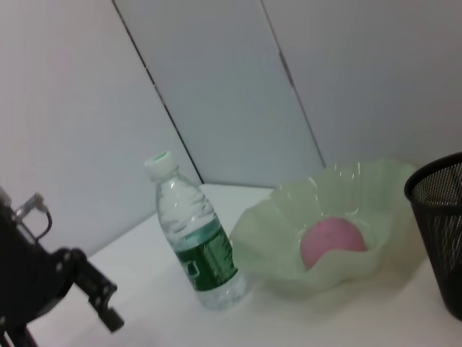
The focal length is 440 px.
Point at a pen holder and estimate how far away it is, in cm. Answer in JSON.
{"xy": [440, 224], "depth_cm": 29.5}
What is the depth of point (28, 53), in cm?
75.5
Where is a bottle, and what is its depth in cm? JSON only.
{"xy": [195, 242], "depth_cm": 45.2}
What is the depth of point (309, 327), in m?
0.395
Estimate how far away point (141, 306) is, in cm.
56.1
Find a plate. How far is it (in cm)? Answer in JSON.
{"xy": [260, 238], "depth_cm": 51.5}
